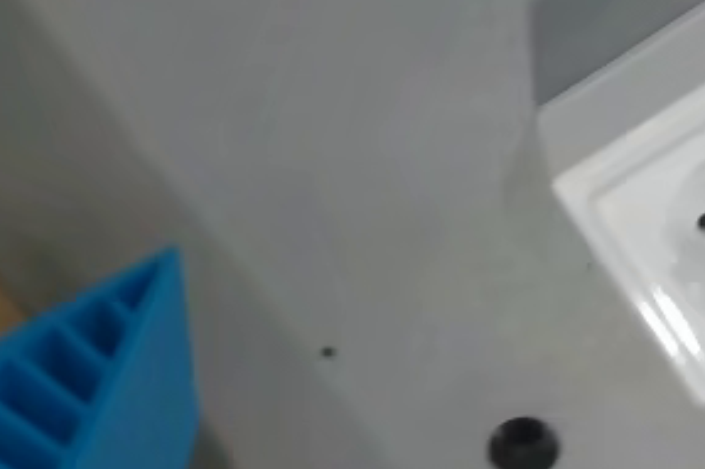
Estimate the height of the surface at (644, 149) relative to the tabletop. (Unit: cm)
About 4.7 cm.
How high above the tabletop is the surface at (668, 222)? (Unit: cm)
About 4.6 cm.
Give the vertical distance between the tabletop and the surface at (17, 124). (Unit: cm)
About 0.0 cm.
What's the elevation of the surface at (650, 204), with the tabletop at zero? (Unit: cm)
About 4.8 cm.
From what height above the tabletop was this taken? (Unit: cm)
About 32.2 cm.
